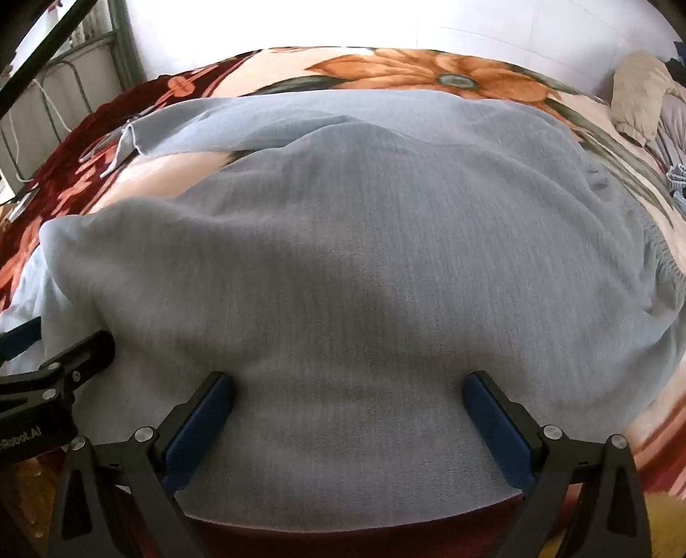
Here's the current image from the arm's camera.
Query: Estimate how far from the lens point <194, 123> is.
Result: around 25.8 centimetres
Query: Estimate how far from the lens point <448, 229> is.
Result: around 12.2 centimetres
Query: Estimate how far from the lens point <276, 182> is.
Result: around 13.7 centimetres
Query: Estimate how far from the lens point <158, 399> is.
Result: around 9.2 centimetres
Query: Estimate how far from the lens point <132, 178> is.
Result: around 21.0 centimetres
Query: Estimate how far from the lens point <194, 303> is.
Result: around 11.0 centimetres
